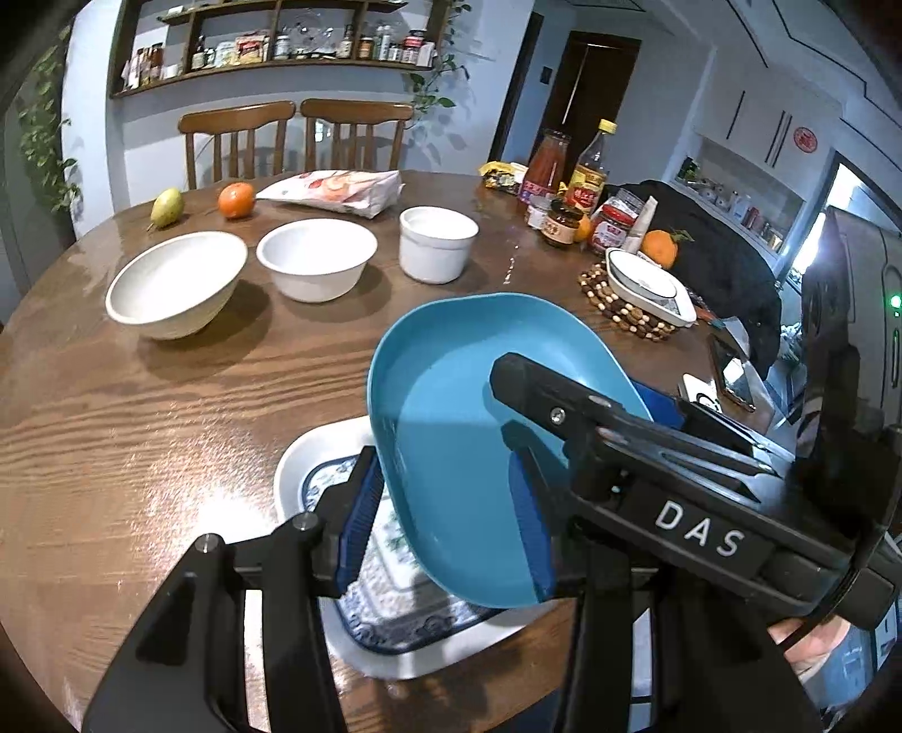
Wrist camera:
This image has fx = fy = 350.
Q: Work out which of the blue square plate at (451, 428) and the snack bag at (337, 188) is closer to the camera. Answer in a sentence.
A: Of the two, the blue square plate at (451, 428) and the snack bag at (337, 188), the one nearest the camera is the blue square plate.
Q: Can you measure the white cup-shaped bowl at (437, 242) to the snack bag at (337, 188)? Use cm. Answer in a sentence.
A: The real-world distance between the white cup-shaped bowl at (437, 242) and the snack bag at (337, 188) is approximately 21.9cm.
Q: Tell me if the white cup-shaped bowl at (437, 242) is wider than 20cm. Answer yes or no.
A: no
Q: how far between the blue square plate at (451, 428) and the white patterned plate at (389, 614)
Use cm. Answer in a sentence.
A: distance from the blue square plate at (451, 428) to the white patterned plate at (389, 614) is roughly 10.4cm
